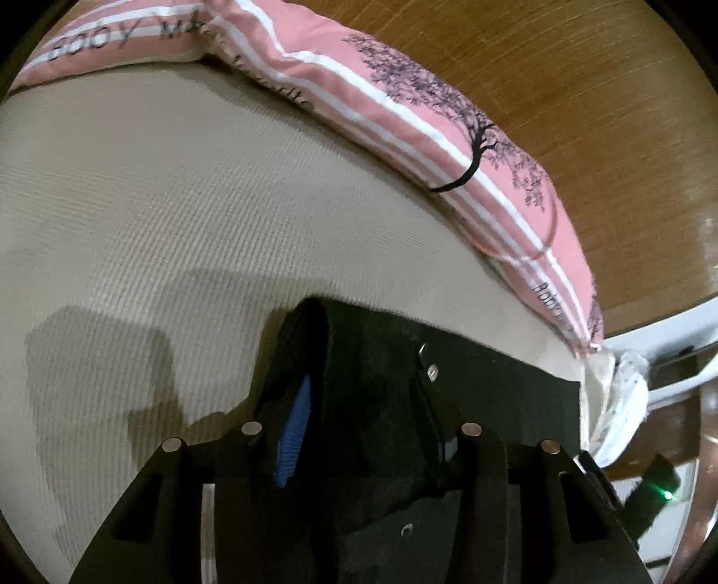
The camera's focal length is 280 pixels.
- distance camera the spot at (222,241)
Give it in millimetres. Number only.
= 123
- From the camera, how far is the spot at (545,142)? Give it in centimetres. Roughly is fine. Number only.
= 30
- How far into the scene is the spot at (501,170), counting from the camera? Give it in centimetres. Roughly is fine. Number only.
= 21
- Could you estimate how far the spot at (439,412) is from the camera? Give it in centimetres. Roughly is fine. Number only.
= 8
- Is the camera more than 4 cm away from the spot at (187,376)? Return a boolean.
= True
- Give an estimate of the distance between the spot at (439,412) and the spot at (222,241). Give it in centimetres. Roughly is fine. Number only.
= 12
